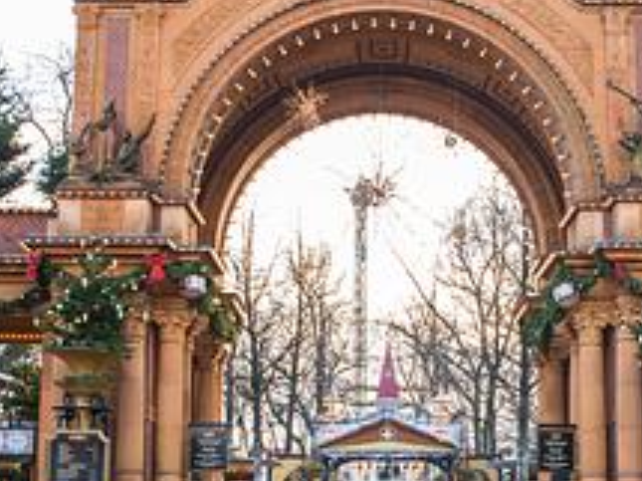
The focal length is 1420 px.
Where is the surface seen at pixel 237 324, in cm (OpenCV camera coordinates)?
(-164, 166, 2818)

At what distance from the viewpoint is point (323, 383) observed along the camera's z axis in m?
50.5

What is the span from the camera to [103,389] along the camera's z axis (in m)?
21.4

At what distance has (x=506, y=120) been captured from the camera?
90.6 feet

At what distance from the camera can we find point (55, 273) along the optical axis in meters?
22.9

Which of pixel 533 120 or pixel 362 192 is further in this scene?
pixel 362 192

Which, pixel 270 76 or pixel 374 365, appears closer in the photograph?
pixel 270 76

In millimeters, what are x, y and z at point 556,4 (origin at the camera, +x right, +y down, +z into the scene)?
(3997, -3993, 23842)

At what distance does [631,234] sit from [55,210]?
9648 millimetres

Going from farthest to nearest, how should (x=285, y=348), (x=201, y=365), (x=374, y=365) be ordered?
(x=374, y=365) > (x=285, y=348) > (x=201, y=365)

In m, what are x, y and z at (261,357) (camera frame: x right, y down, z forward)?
(-1.86, 3.66, 44.69)

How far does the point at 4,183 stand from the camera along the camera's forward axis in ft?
112

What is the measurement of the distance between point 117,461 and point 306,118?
825 centimetres

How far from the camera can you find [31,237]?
24283 mm

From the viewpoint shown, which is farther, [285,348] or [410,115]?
[285,348]

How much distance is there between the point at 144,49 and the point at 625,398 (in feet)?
32.3

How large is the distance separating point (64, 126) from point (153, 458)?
19018 millimetres

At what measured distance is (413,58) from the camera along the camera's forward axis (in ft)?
87.1

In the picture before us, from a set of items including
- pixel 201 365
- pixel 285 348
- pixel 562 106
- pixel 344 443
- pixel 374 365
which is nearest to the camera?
pixel 562 106

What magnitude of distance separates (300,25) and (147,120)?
9.92 ft

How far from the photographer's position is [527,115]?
84.3 ft

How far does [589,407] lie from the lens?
74.3 ft

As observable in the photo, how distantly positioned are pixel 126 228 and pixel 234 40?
144 inches
